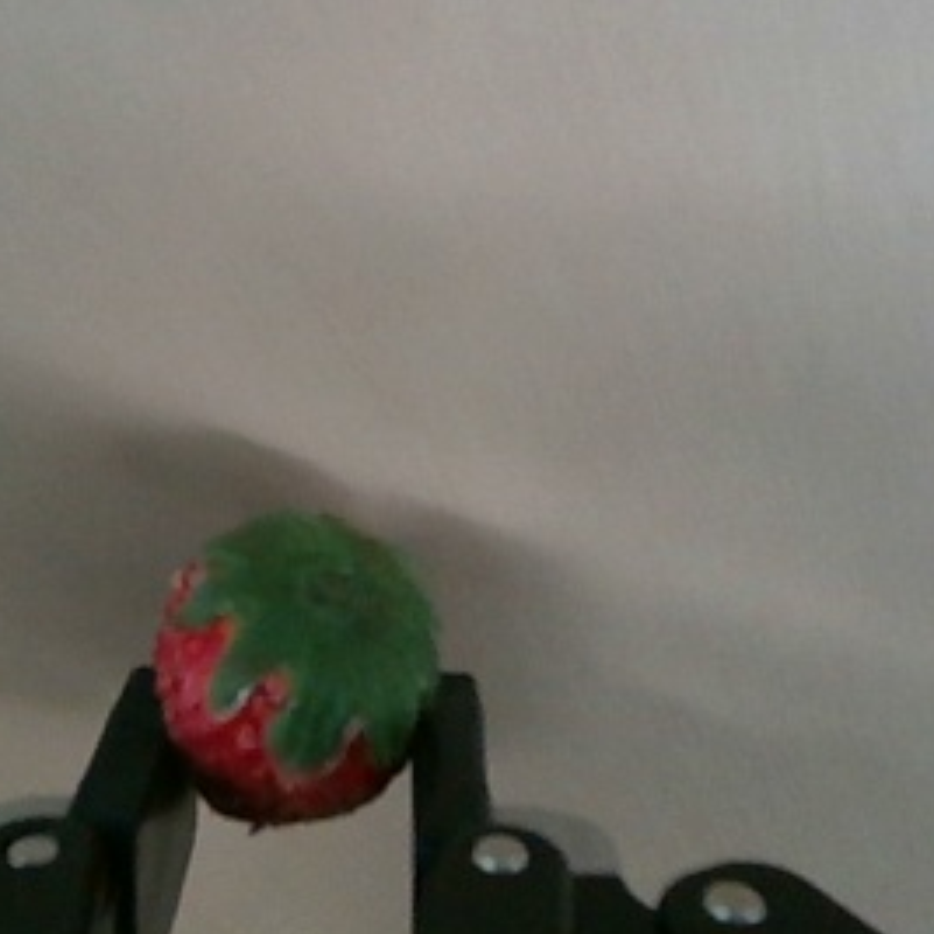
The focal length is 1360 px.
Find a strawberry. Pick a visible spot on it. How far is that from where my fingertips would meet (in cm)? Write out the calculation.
Where the fingertips would meet: pixel (300, 804), depth: about 16.4 cm
Strawberry: pixel (299, 624), depth: about 14.2 cm
Forward = object depth - fingertip depth = 14.2 - 16.4 = -2.2 cm
Right of the fingertips: about 0.1 cm
Down from the fingertips: about -2.7 cm
Straight-line distance = sqrt(forward^2 + right^2 + down^2) = sqrt((-2.2)^2 + 0.1^2 + (-2.7)^2) = 3.5 cm
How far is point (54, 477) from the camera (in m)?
0.167
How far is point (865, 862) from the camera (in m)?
0.173
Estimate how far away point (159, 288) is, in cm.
16.1
